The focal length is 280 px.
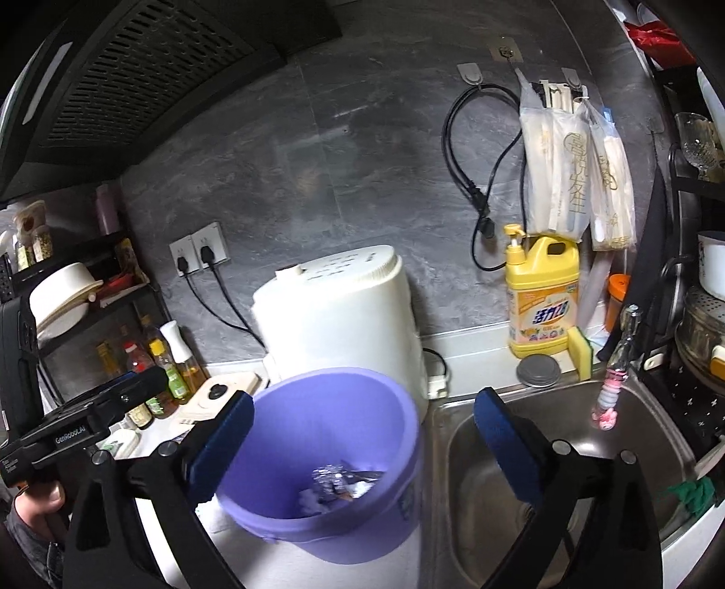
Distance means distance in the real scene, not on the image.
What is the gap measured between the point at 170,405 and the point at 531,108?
1.014 m

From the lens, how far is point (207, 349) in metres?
0.667

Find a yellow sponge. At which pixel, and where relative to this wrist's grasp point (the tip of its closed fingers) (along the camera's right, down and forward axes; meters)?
(582, 351), offset (0.354, 0.029, 0.215)

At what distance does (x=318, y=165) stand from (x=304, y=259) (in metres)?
0.182

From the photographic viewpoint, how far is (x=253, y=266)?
548mm

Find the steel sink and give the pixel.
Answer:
(566,435)

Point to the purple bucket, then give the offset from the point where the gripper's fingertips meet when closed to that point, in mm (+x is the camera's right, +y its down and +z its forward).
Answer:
(326,407), offset (-44, 76, 181)

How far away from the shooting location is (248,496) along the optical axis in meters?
0.216

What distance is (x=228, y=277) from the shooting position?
1.866 ft

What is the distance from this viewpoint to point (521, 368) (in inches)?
16.70

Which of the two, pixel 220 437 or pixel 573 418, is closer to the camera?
pixel 220 437

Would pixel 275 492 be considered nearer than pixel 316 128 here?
Yes

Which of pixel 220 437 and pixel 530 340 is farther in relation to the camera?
pixel 530 340

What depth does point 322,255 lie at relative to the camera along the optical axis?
519 millimetres

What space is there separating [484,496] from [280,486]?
0.261 m

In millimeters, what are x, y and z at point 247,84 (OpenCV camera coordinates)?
(-233, -460, 389)

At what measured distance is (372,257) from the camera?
36.4 cm

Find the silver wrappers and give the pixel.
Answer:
(335,480)

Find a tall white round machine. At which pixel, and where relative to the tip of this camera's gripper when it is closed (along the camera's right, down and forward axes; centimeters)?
(345, 312), offset (-2.0, -3.5, 17.1)

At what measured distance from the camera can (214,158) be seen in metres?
0.463

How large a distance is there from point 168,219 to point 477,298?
0.719 metres

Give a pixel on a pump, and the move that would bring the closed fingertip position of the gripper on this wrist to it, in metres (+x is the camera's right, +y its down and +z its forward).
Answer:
[541, 299], offset (0.298, -0.055, 0.267)

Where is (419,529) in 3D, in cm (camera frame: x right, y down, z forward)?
(6.5, 25.0, 24.2)
